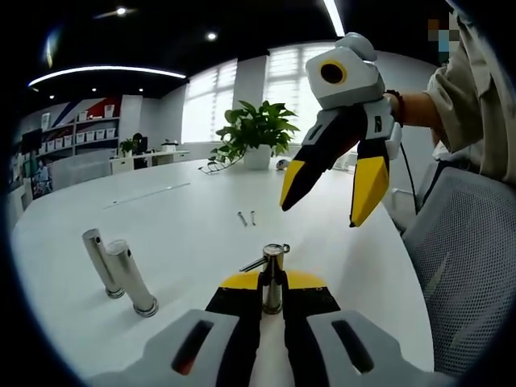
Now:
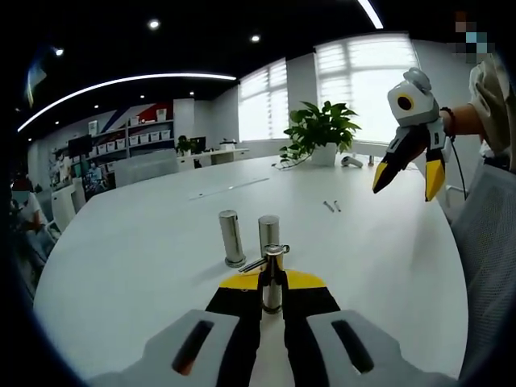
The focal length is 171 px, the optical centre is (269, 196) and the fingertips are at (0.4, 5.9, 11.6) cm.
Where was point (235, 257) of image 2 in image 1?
[112, 287]
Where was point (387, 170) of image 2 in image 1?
[304, 171]
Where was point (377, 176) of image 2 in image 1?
[289, 181]
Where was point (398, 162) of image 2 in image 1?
[321, 160]
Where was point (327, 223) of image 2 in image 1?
[237, 239]
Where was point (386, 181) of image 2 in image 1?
[305, 187]
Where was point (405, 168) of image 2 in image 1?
[331, 167]
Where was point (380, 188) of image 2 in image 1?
[295, 198]
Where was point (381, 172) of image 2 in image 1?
[295, 175]
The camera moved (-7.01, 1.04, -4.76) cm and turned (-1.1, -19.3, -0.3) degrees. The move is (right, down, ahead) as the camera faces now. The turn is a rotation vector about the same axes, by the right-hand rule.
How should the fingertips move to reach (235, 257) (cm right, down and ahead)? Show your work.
In image 1: (112, 287)
Lens distortion: too large to triangulate
Depth: about 18.3 cm
Right of the camera: about -3.9 cm
Down from the camera: about 6.9 cm
Offset = (right, down, depth) - fingertips = (-3.9, 6.9, 18.3) - (0.4, 5.9, 11.6) = (-4.3, 1.0, 6.7) cm
Is that point where the fingertips would close? no
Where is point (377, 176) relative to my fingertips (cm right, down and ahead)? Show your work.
In image 1: (289, 181)
Lens distortion: too large to triangulate
Depth: about 20.9 cm
Right of the camera: about 15.5 cm
Down from the camera: about -2.9 cm
Offset = (right, down, depth) - fingertips = (15.5, -2.9, 20.9) - (0.4, 5.9, 11.6) = (15.1, -8.8, 9.3) cm
Is that point where the fingertips would close? no
